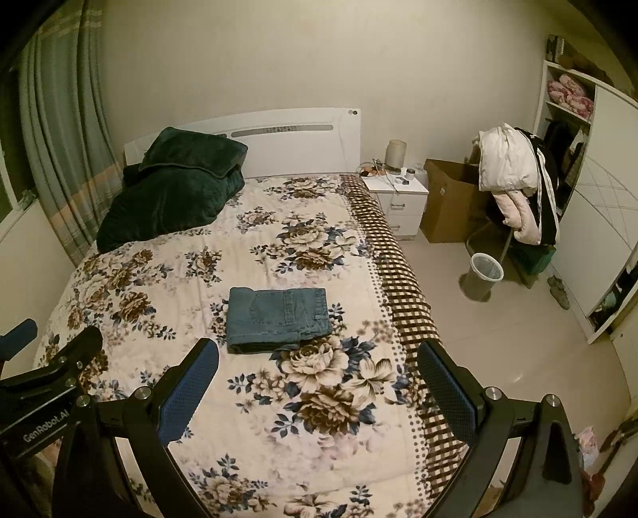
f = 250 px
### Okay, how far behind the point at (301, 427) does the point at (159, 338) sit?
0.175 m

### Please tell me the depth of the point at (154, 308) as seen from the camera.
0.805 m

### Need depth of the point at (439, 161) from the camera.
1.716 m

